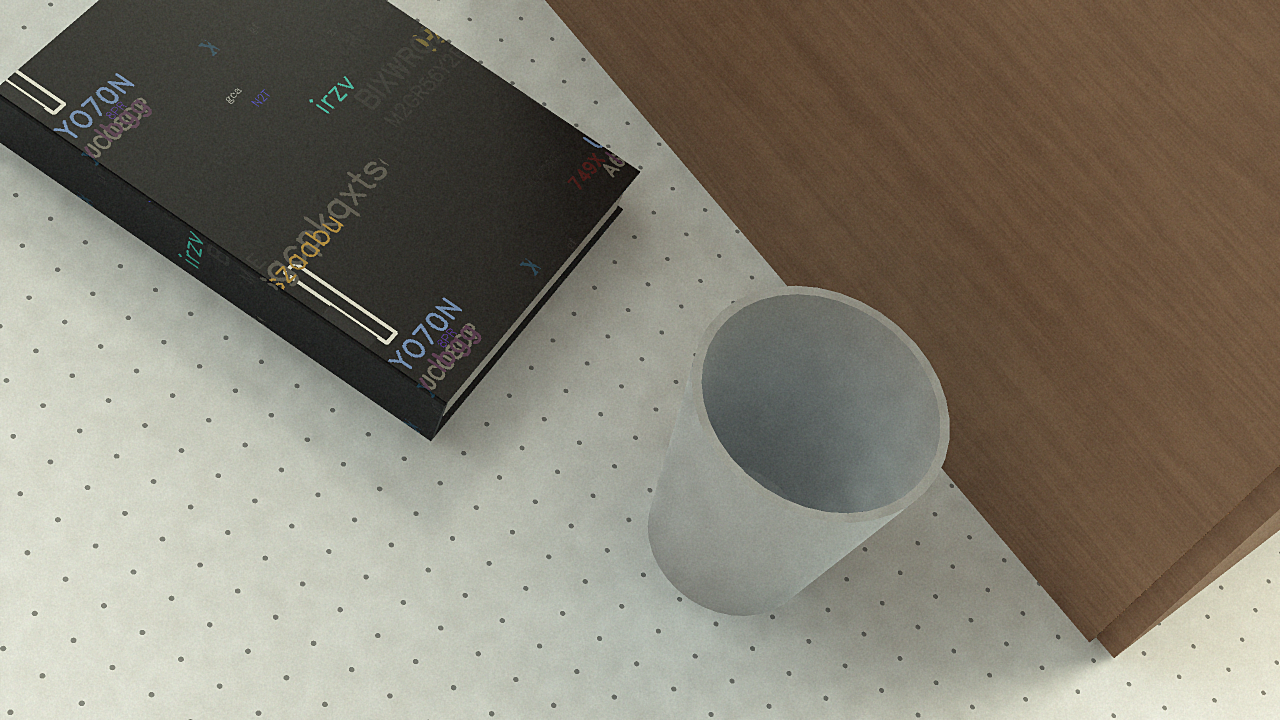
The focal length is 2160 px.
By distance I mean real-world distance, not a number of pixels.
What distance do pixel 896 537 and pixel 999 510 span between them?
36mm

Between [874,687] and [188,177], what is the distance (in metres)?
0.271

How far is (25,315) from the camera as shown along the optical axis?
0.673 meters

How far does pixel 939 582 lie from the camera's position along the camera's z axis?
28.06 inches

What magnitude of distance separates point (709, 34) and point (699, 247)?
76 millimetres

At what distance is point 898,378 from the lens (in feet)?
2.143

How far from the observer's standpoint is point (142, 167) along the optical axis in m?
0.685

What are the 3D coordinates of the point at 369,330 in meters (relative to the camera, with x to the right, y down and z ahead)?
(-0.085, -0.009, 0.676)

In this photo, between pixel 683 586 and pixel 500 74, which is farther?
pixel 500 74

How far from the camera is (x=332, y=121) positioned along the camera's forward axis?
714 mm

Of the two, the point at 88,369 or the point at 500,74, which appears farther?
the point at 500,74

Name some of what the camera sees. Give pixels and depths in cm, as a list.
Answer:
- cup (799, 434): 69.2 cm

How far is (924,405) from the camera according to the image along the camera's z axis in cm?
64.4

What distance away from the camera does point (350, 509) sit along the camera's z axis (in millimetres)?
668

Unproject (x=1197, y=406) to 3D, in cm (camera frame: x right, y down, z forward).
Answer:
(16.2, 1.4, 63.0)

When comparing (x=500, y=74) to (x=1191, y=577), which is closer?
(x=1191, y=577)

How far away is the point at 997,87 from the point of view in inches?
25.05

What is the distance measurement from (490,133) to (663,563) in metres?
0.159
